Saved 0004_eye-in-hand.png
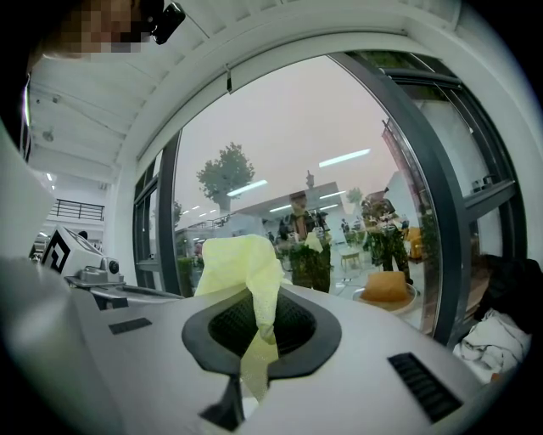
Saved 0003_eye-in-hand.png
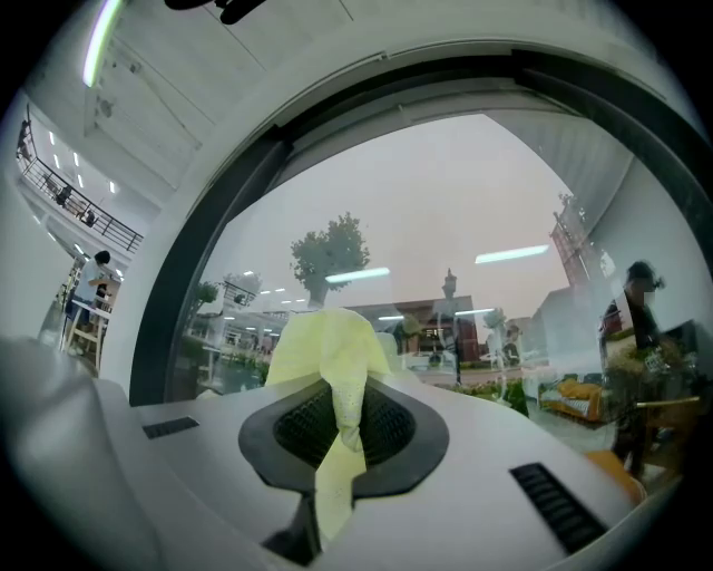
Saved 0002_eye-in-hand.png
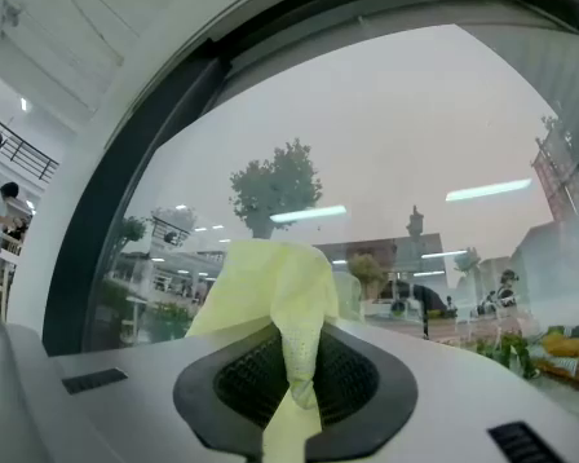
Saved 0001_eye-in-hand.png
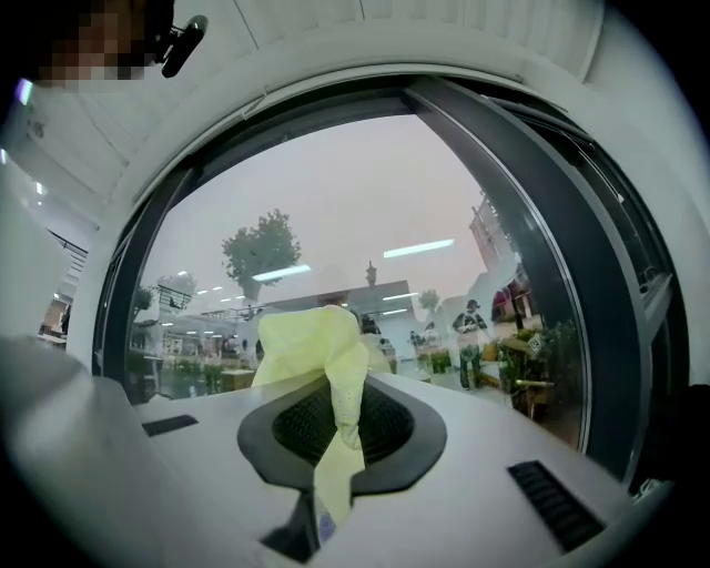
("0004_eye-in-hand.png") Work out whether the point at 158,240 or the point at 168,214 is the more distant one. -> point at 168,214
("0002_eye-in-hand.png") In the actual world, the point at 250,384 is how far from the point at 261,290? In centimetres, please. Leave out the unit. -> 5
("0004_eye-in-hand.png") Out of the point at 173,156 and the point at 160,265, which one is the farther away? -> point at 173,156
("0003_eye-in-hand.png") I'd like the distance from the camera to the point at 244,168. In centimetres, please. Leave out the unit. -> 68
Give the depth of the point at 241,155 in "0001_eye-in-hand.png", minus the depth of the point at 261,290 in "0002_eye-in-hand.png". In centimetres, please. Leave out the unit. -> 82
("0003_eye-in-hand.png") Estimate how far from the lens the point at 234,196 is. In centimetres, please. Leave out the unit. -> 64
